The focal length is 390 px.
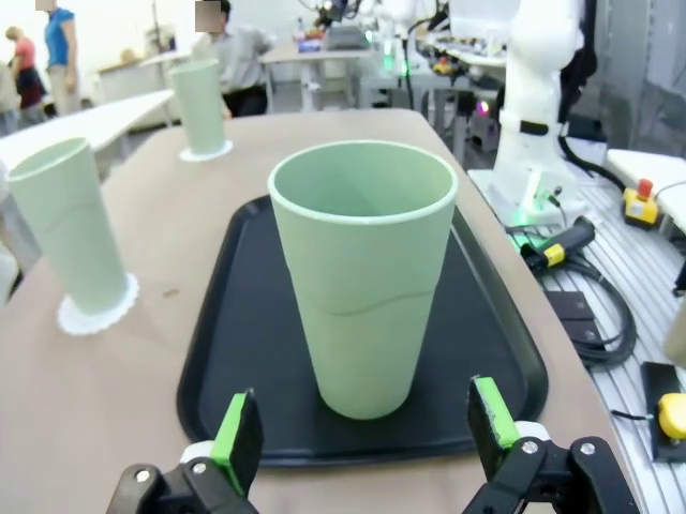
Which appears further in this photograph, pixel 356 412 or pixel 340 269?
pixel 356 412

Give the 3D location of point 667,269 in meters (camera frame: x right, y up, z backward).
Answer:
(0.627, -0.013, -0.567)

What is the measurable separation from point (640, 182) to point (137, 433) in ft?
3.114

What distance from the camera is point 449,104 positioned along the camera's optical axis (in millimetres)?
2489

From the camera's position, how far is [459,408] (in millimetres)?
247

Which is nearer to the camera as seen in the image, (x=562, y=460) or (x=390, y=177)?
(x=562, y=460)

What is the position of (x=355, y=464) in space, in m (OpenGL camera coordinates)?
(0.007, -0.121, -0.213)

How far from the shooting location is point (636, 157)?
817 mm

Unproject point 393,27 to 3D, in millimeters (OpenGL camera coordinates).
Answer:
(270, 1251, -1805)

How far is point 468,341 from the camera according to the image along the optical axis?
0.969 feet

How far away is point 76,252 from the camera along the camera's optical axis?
0.931ft

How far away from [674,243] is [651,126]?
120.03 inches

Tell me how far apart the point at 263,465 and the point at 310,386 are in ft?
0.235

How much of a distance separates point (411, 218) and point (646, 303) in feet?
1.995

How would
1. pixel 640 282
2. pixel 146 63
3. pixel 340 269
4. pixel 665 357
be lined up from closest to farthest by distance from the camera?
1. pixel 340 269
2. pixel 665 357
3. pixel 640 282
4. pixel 146 63

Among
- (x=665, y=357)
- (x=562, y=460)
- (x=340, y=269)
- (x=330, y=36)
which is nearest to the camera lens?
(x=562, y=460)

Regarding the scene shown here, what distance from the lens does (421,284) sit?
0.555 ft

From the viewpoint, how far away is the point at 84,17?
2955 mm

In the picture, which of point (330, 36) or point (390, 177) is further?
point (330, 36)

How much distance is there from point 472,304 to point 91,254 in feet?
1.116

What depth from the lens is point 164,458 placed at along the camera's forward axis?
8.63 inches

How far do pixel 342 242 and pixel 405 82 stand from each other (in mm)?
1989

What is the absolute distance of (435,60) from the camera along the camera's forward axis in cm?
190.7
